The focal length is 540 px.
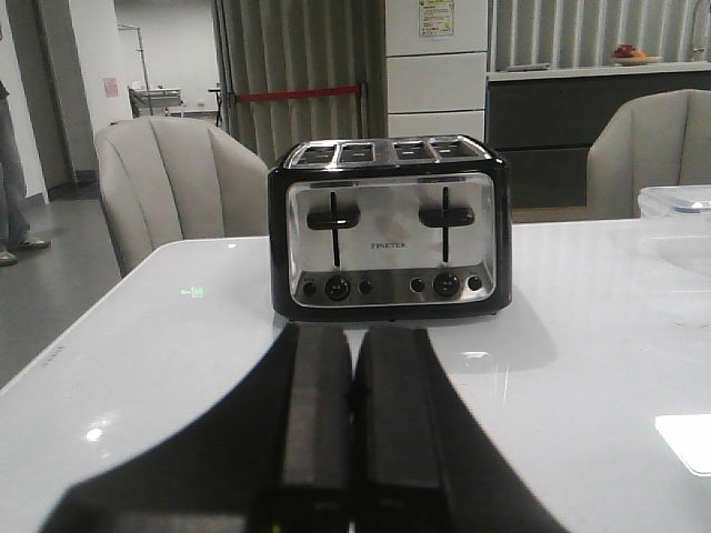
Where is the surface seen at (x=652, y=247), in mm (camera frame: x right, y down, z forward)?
(429, 8, 795)

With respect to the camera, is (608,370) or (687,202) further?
(687,202)

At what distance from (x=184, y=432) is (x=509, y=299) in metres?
0.539

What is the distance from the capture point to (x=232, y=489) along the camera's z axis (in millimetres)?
65

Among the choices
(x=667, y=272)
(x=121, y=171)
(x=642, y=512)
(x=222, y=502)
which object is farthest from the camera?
(x=121, y=171)

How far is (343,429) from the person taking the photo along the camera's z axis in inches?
3.29

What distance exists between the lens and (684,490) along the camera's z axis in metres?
0.351

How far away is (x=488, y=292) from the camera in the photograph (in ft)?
1.869

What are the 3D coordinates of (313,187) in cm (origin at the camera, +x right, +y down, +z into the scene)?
(-4.3, -5.5, 55.0)

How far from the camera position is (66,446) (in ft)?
1.388

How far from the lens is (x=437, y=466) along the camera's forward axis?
0.245 ft

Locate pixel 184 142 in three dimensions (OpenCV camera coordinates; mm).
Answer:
(-486, -281, 1550)

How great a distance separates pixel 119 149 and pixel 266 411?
4.902ft

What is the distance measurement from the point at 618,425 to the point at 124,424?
38.8 centimetres

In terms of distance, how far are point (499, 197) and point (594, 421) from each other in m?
0.226

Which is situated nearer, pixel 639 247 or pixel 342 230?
pixel 342 230

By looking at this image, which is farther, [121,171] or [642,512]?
[121,171]

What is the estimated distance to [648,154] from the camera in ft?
5.367

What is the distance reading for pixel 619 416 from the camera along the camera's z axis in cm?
42.5

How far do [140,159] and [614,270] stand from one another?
1211mm

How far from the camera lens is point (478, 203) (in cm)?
55.3

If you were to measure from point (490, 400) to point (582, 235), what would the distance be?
1.632 ft

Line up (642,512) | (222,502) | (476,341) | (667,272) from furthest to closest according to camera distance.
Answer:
1. (667,272)
2. (476,341)
3. (642,512)
4. (222,502)
